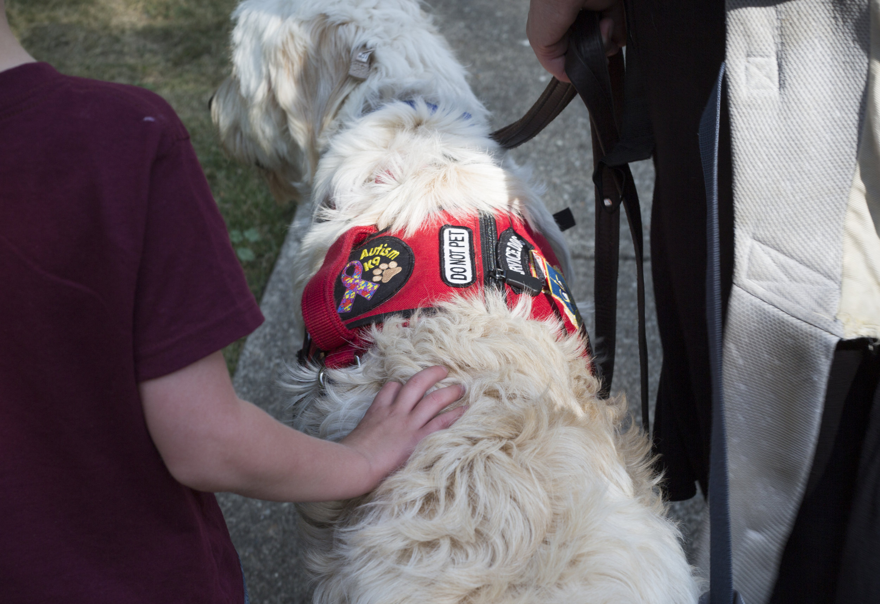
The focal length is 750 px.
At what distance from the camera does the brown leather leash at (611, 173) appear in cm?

73 cm

